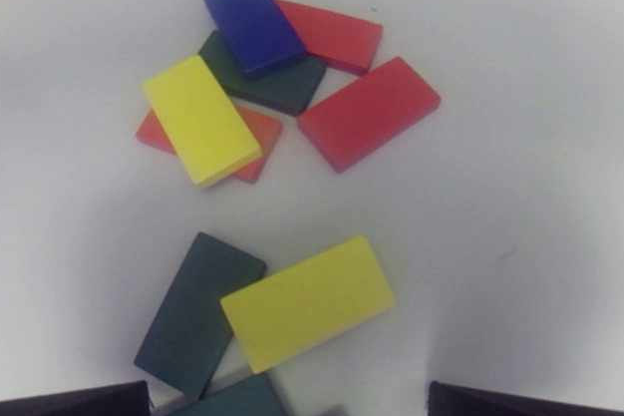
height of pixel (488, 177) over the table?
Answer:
0.0 cm.
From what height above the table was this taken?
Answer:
12.6 cm.
